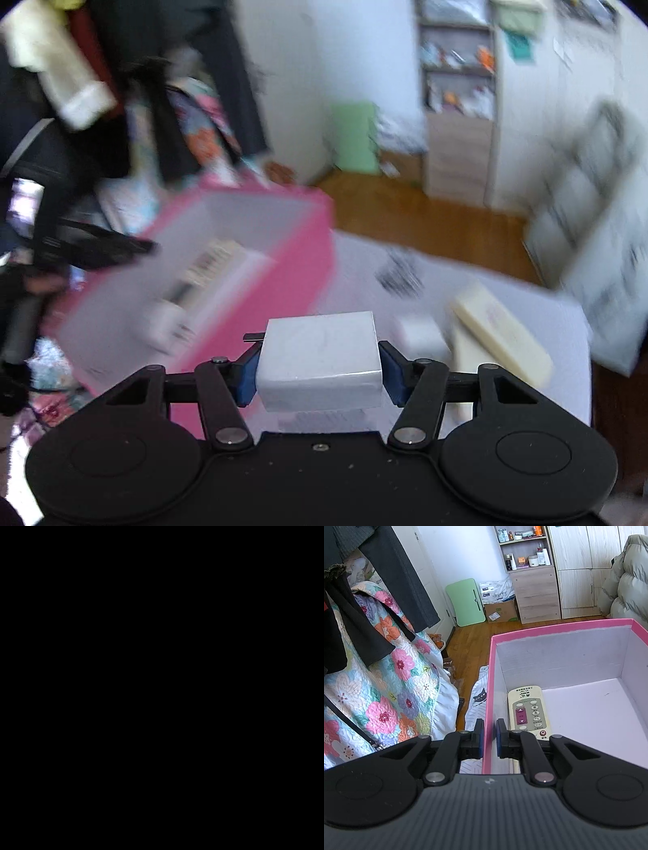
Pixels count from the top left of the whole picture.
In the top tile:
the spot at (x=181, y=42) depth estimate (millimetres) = 721
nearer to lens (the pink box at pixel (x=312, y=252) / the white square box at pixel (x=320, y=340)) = white square box
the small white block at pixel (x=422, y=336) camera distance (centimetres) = 27.7
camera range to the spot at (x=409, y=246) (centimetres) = 160.9
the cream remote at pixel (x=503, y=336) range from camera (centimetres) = 24.4
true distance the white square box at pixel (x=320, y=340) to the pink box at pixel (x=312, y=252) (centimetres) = 20.2
